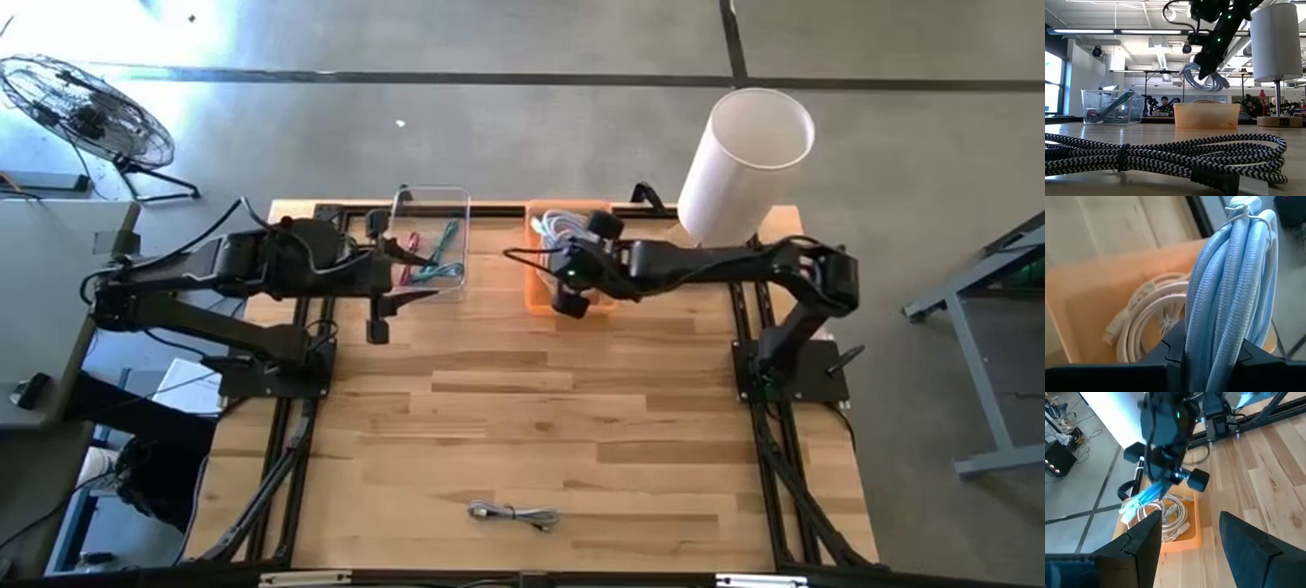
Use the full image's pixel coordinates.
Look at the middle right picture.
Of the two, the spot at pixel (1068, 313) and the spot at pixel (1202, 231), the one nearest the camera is the spot at pixel (1068, 313).
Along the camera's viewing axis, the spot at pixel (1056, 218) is 22.0 cm out.
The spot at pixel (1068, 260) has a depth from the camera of 21.6 cm.
